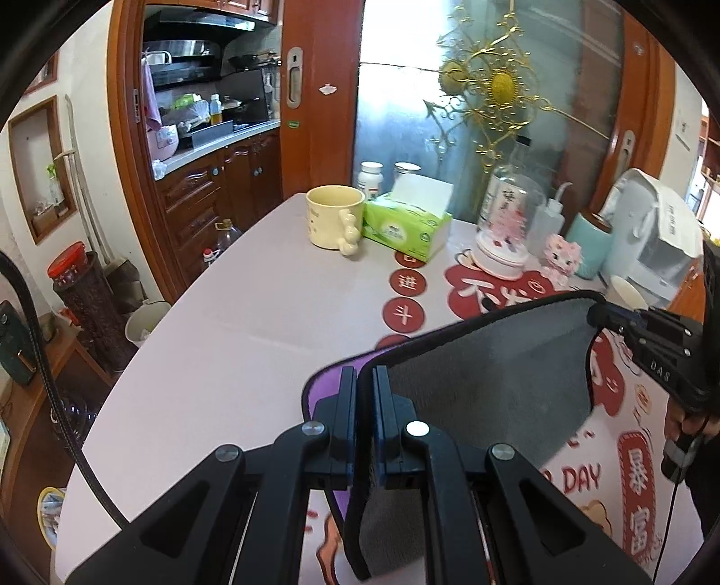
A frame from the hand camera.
[INFO] farther object (point 472,382 | point 246,344): Point 246,344.
[INFO] pink printed worktop position in the image: 252,324
[INFO] far object point 319,236 vs point 200,288: Point 319,236.
